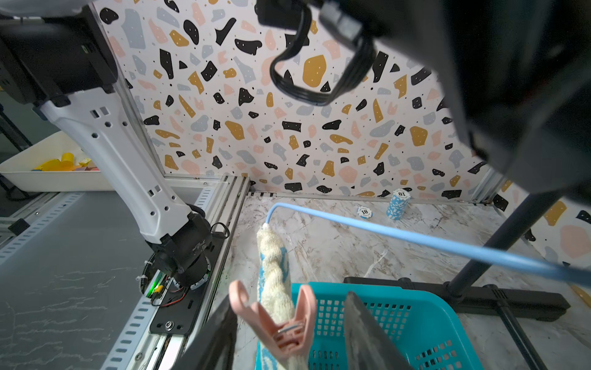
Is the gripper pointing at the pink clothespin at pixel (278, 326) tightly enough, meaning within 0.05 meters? yes
